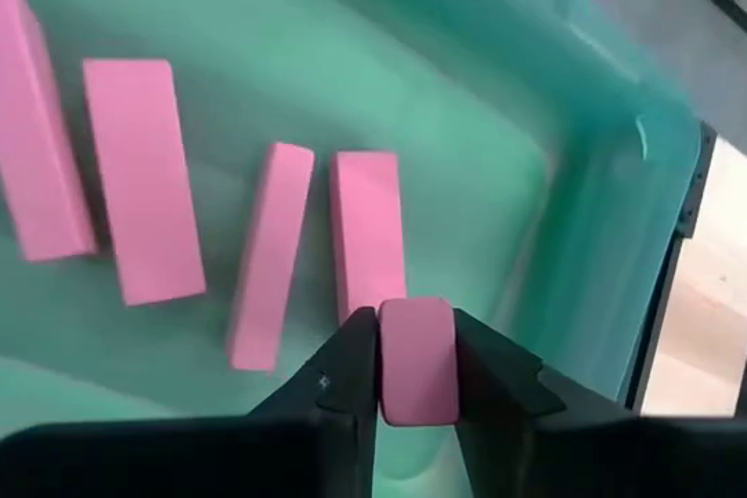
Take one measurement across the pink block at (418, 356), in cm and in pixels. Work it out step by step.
True span ≈ 2.5 cm
Edges: (418, 298), (420, 425)
Apparent span = √((420 - 418)² + (425 - 298)²) = 127 px
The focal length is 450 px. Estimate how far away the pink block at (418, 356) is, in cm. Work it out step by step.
Depth = focal length · true span / apparent span = 450 · 2.5 / 127 = 8.9 cm
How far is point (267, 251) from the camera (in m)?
0.15
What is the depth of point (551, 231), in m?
0.22
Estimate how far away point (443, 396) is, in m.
0.09
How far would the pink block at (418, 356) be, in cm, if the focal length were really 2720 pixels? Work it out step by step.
Depth = focal length · true span / apparent span = 2720 · 2.5 / 127 = 53.5 cm
